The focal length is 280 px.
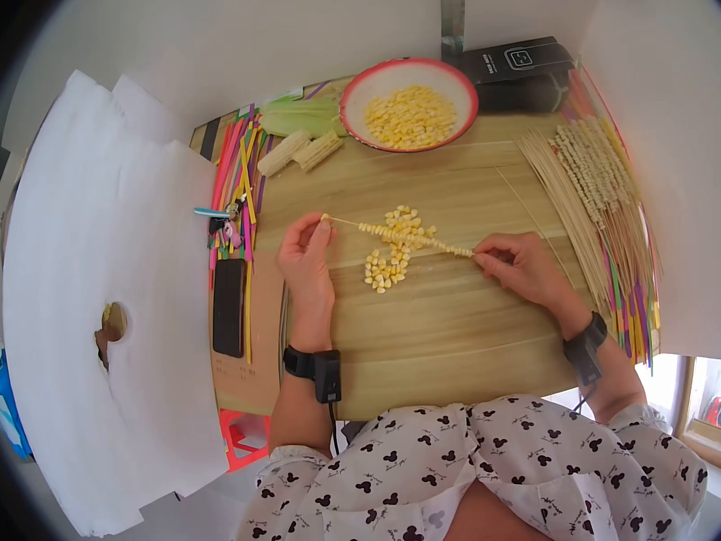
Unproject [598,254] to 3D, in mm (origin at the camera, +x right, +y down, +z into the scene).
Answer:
(357, -23, 303)

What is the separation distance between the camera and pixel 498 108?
0.367m

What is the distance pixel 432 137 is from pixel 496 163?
107mm

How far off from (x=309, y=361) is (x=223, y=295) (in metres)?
0.208

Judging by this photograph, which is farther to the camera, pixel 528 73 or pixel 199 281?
pixel 199 281

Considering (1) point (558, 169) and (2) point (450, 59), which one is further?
(2) point (450, 59)

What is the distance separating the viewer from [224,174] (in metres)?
0.457

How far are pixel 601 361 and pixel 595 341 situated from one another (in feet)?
0.089

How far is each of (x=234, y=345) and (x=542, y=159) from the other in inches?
22.80

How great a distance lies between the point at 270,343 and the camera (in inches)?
15.53

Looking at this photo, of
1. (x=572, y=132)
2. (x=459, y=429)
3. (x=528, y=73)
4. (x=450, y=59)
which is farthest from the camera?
(x=450, y=59)

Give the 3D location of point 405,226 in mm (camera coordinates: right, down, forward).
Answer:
(62, -61, 380)

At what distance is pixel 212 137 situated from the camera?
513mm

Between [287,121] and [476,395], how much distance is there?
0.537 m

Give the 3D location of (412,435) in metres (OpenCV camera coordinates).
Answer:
(0.050, 0.172, 0.247)

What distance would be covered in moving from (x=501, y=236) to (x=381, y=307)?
0.607 feet

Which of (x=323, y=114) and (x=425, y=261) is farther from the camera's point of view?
(x=323, y=114)

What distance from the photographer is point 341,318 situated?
15.33 inches

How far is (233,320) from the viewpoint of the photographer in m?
0.413

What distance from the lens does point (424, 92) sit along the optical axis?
0.396m

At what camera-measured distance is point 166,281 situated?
0.358 m

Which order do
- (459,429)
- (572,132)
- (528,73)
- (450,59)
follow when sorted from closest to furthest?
1. (459,429)
2. (528,73)
3. (572,132)
4. (450,59)

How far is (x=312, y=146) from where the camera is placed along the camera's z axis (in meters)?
0.409
